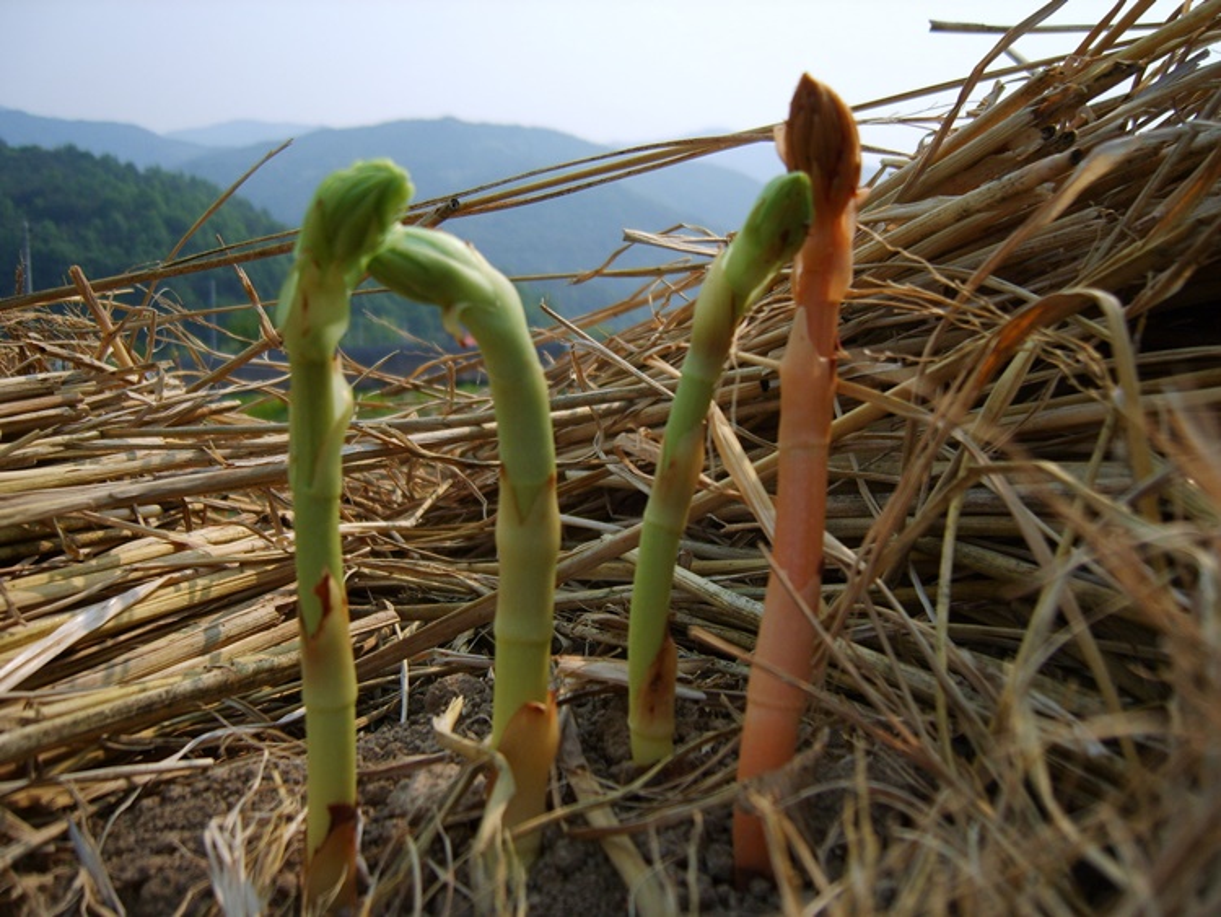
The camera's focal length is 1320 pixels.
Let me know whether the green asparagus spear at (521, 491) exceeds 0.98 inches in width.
No.

